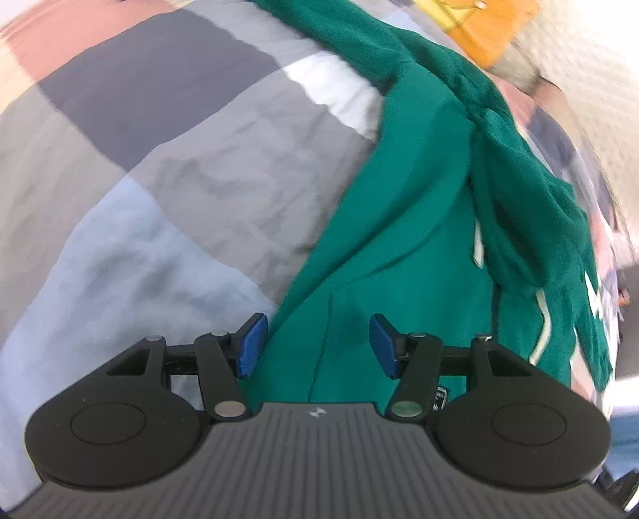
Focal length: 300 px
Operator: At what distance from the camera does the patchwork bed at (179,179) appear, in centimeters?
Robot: Roughly 18.1 centimeters.
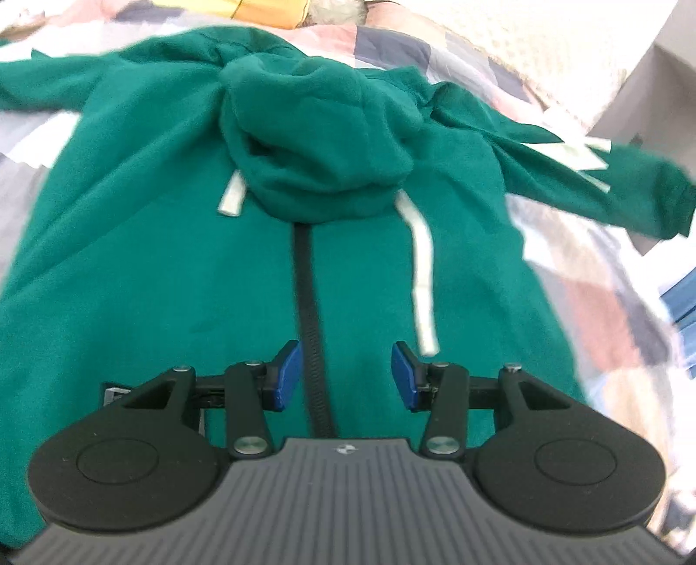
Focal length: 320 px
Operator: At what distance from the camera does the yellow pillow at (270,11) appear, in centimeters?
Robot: Roughly 59.0 centimeters.
